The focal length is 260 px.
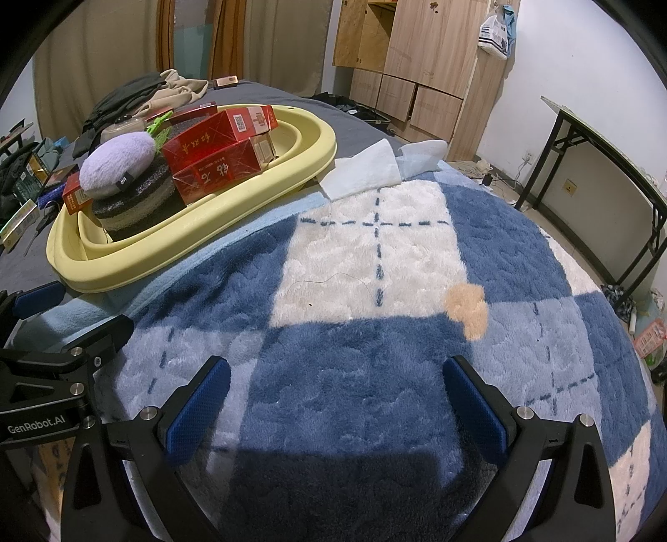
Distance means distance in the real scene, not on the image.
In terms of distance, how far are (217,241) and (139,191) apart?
6.7 centimetres

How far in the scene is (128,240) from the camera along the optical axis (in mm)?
116

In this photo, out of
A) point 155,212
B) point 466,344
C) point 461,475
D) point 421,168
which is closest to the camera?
point 461,475

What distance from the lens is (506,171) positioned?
139.3 cm

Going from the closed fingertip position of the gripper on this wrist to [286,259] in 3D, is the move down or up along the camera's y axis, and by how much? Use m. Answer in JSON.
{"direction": "up", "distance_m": 0.050}

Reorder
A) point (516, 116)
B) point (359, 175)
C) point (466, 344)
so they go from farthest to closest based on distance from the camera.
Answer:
point (516, 116), point (359, 175), point (466, 344)

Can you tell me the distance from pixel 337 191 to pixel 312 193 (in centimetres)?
1.8

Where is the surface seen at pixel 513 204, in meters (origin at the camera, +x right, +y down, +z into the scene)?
(1.037, -0.473, 1.207)

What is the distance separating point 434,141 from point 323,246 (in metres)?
0.16

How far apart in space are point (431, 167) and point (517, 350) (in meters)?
0.18

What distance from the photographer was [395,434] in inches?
3.42

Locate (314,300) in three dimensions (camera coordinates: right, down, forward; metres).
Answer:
(-0.011, 0.008, 0.125)

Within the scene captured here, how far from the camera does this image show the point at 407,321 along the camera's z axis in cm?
11.9

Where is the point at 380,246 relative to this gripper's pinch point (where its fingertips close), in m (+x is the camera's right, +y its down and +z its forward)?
(0.024, -0.059, 0.019)

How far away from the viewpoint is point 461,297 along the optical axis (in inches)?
4.99

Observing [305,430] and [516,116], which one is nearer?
[305,430]

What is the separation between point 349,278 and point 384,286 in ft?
0.06

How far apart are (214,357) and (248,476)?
0.168 ft

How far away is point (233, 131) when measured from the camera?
0.12m

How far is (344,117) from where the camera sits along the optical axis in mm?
307

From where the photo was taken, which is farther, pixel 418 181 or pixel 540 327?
pixel 418 181

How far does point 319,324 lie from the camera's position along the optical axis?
0.12m

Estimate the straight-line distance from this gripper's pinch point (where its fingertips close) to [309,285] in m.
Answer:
0.04

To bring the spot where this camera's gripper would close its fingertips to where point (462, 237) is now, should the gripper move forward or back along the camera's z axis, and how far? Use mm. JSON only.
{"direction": "forward", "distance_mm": 28}

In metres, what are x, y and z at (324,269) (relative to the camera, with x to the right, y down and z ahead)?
(-0.007, -0.008, 0.136)

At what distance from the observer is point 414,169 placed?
20.3 centimetres
